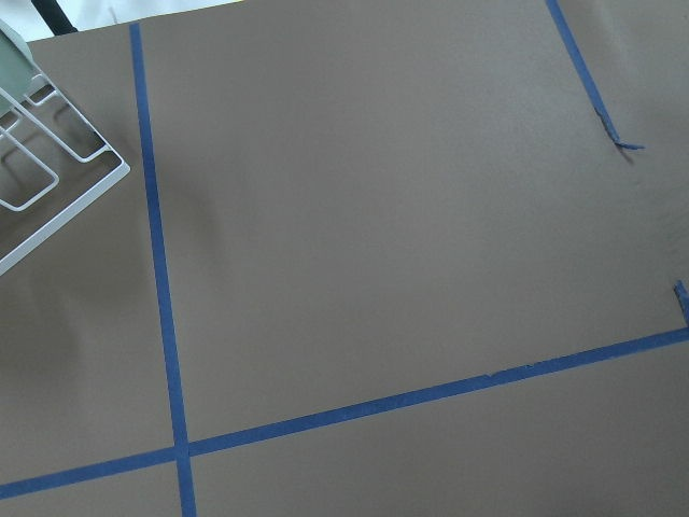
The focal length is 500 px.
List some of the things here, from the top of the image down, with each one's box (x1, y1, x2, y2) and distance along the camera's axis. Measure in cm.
- blue tape: [546, 0, 645, 150], 45.9 cm
- white wire dish rack: [0, 20, 129, 275], 43.2 cm
- pale green plate: [0, 20, 34, 115], 35.8 cm
- blue tape: [129, 24, 197, 517], 40.7 cm
- blue tape: [189, 329, 689, 457], 36.9 cm
- blue tape: [0, 448, 174, 500], 36.4 cm

